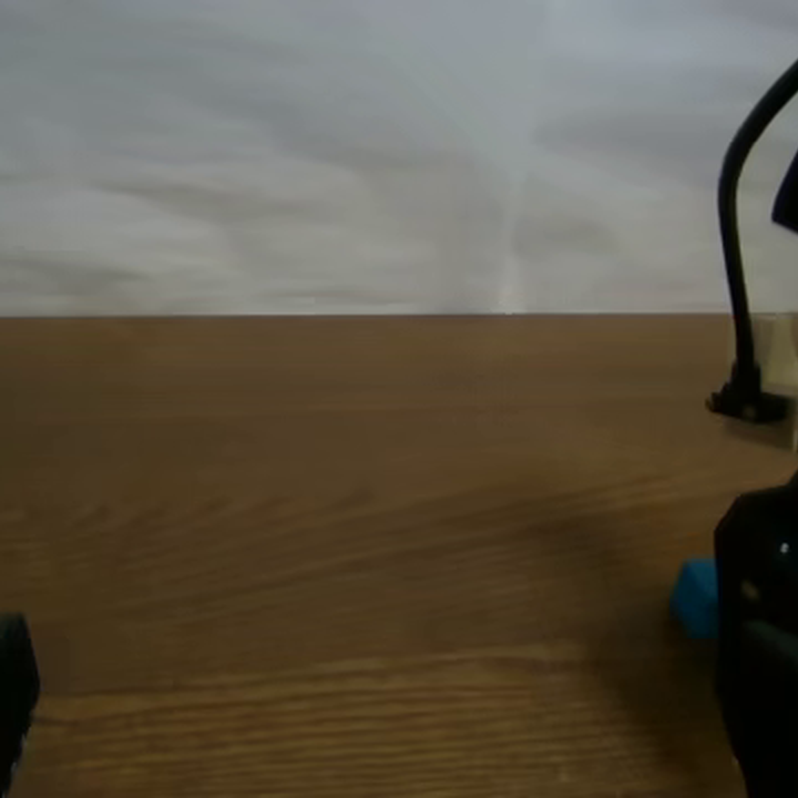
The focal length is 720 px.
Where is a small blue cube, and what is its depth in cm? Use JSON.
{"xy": [699, 590], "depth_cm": 33.6}
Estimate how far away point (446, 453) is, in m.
0.464
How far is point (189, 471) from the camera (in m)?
0.429
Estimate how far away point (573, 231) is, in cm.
65.3
